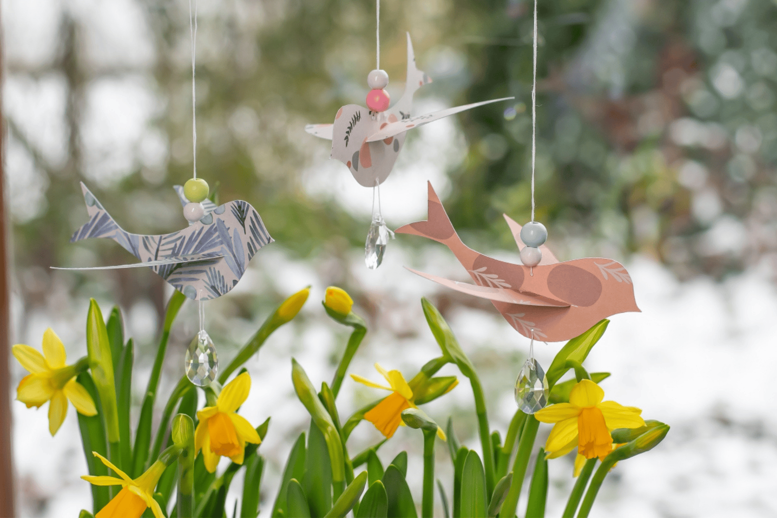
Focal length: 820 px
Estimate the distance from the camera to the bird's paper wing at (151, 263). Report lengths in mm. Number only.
385
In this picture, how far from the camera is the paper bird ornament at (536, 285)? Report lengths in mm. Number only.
374
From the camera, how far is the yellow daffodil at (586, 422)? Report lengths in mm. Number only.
383
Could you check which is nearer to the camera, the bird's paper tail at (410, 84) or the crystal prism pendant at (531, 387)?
crystal prism pendant
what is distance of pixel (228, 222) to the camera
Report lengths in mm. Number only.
391
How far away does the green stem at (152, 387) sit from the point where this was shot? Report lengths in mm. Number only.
475
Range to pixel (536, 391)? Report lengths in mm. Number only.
377
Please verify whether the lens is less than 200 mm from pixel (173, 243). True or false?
False.
